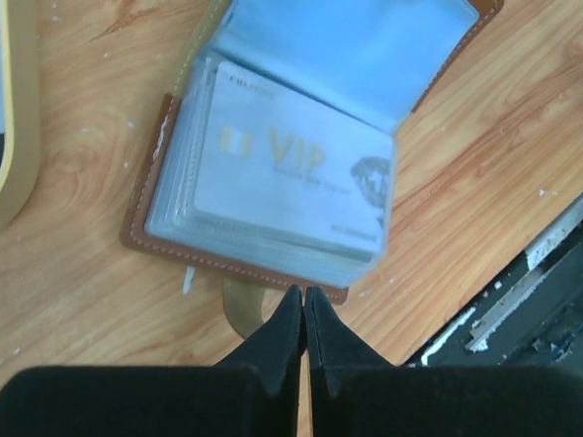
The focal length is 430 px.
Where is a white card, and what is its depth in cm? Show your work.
Position in the image: (294, 168)
Edge pixels: (283, 233), (313, 100)
Size in pixels = sqrt((313 - 283)**2 + (233 - 100)**2) = 136 px
True size ~ 5.4 cm
Distance from the camera = focal length * true size / size in pixels = 430 * 5.4 / 136 = 17.1 cm
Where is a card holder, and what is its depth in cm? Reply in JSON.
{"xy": [236, 40], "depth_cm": 15.2}
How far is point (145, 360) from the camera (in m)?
0.177
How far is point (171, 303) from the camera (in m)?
0.179
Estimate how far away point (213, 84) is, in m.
0.151
